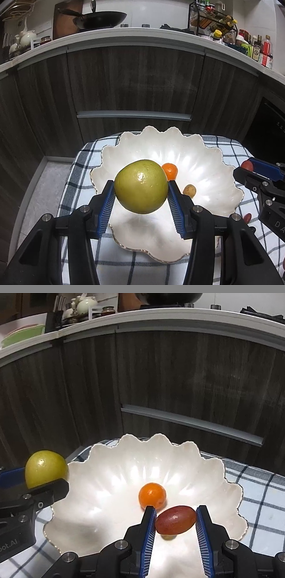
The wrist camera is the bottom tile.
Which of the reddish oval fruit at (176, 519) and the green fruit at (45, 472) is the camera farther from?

The green fruit.

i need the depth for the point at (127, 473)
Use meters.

Around 0.331 metres.

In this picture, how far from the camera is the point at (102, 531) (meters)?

Around 0.243 metres.

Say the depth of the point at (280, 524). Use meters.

Around 0.210 metres.

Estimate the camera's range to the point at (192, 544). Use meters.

Around 0.212 metres.

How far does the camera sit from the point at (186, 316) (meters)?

Around 0.434 metres.

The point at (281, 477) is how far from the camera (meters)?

Around 0.290 metres.

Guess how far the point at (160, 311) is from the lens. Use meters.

Around 0.461 metres.

